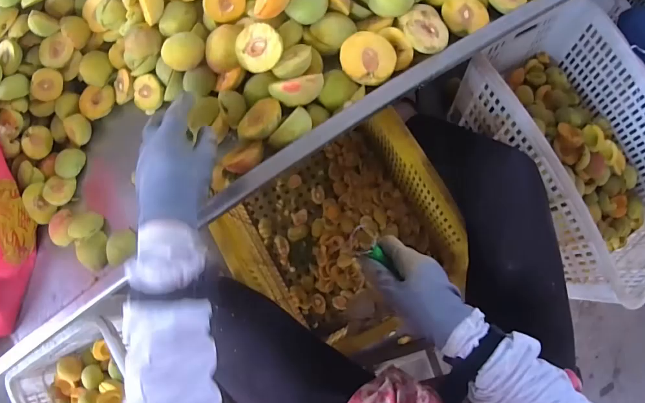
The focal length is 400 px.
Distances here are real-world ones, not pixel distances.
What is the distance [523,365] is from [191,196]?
13.92 inches

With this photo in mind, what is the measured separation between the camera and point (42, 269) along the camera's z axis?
0.509 m

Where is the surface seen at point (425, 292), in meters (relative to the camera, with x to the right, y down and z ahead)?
(0.110, 0.094, 0.402)

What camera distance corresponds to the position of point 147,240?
32.1cm

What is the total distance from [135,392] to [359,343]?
15.46 inches

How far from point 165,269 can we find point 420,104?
0.746 metres

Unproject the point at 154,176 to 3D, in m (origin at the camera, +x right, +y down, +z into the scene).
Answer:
(-0.158, -0.025, 0.352)

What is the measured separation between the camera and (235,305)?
0.501 m

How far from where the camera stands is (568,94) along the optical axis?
801 millimetres

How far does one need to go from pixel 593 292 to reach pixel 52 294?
3.061ft

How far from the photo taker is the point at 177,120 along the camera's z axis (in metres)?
0.379

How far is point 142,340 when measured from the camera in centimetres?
28.9

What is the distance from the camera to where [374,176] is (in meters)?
0.859

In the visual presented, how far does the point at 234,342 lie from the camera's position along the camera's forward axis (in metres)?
0.471

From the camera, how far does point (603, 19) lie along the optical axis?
1.967 ft

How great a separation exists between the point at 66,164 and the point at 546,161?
29.54 inches

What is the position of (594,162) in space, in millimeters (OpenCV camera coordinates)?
(612, -97, 738)
